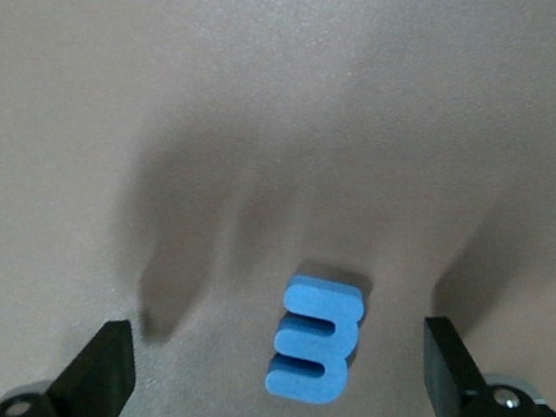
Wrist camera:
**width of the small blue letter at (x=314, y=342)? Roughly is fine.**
About 2 cm.

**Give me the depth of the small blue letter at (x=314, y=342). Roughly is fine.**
About 14 cm.

